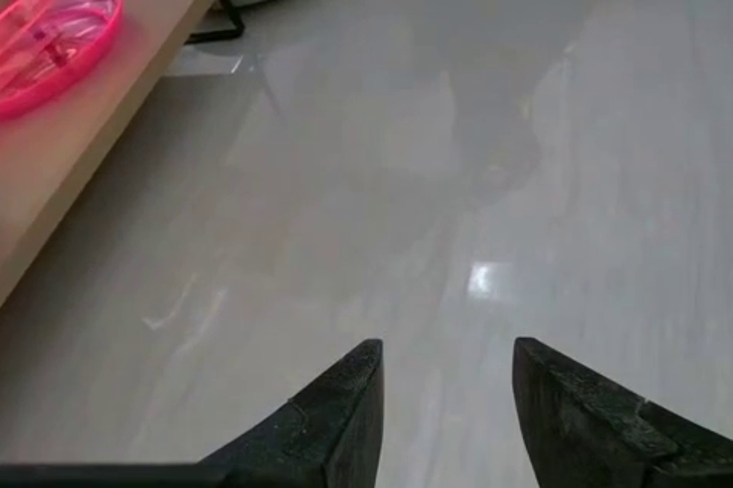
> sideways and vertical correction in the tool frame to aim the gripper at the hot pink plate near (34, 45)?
left by 0.268 m, up by 0.093 m
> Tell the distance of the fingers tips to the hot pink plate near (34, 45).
~0.398 m
